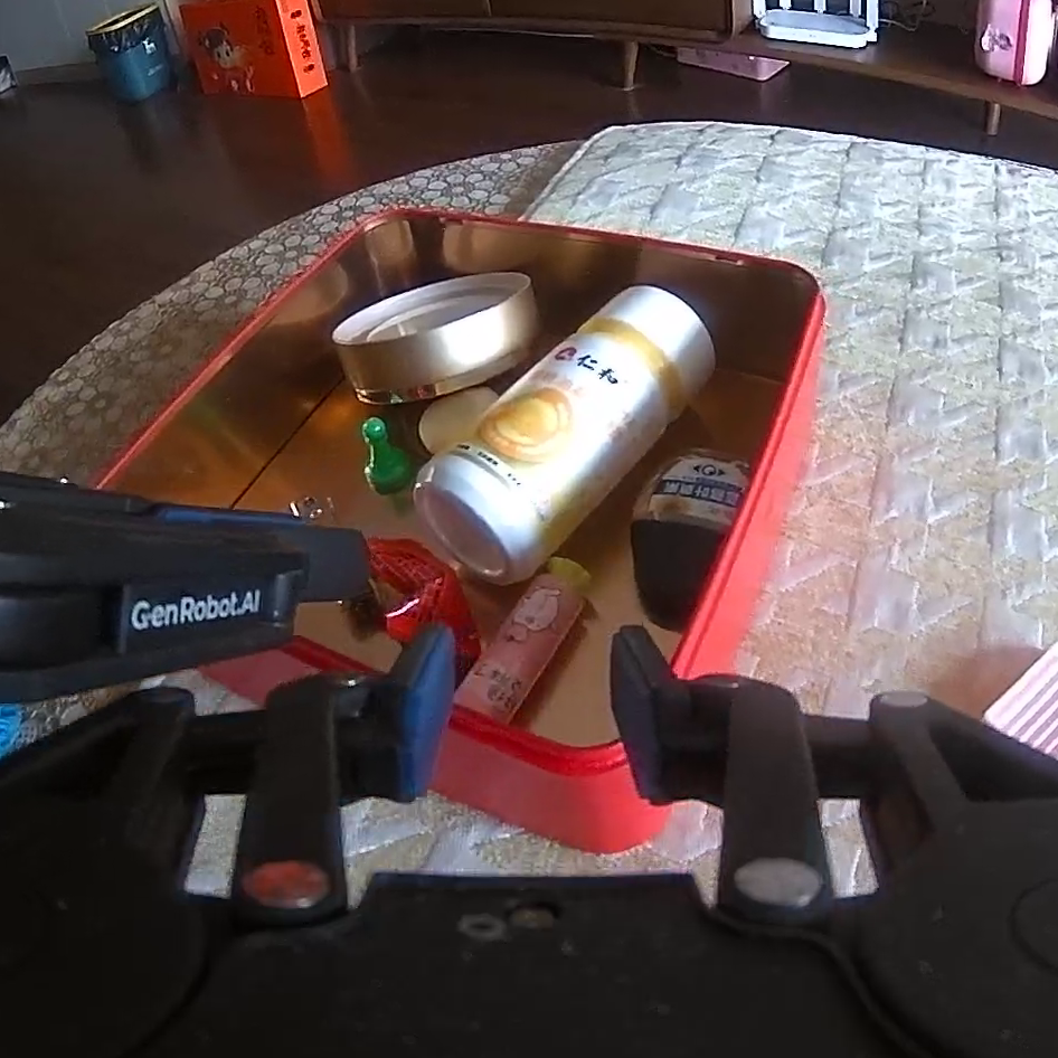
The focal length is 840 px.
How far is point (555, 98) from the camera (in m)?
1.72
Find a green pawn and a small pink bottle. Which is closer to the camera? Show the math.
Green pawn: at (387, 466), depth: about 28.7 cm
Small pink bottle: at (549, 607), depth: about 22.6 cm
Depths: 22.6 < 28.7
Closer: small pink bottle
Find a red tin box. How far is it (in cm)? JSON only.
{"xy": [263, 431], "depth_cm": 29.7}
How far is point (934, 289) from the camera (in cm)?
33.6
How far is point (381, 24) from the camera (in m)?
1.89
